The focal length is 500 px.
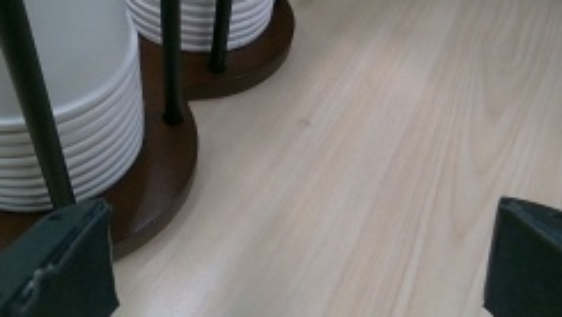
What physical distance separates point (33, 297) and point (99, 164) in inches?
4.12

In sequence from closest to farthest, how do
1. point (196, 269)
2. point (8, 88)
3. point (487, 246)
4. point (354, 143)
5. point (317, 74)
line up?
point (8, 88), point (196, 269), point (487, 246), point (354, 143), point (317, 74)

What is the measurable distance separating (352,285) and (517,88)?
0.161 m

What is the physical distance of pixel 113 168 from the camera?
172 millimetres

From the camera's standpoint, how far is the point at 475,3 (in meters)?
0.326

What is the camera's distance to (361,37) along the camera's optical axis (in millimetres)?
282

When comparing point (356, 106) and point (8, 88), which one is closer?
point (8, 88)

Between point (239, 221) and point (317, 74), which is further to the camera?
point (317, 74)

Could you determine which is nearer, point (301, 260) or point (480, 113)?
point (301, 260)

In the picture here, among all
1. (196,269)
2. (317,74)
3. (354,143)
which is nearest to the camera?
(196,269)

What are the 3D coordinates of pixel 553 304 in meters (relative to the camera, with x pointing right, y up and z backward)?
(0.042, -0.023, -0.077)

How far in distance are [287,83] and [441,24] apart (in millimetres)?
116

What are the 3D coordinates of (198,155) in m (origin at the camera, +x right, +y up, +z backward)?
(-0.035, 0.001, -0.208)

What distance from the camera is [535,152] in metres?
0.245

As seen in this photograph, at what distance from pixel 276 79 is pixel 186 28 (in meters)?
0.050

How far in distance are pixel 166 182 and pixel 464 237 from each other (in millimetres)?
121

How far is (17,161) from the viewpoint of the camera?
14.4 centimetres

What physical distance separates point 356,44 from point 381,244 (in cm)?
12.5

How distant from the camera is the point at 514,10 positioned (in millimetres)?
329

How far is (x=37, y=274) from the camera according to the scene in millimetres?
67

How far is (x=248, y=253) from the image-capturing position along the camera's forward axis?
0.597 feet

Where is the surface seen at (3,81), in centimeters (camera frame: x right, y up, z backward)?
(-7.2, 2.0, -12.6)

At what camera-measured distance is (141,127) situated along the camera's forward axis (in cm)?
18.3
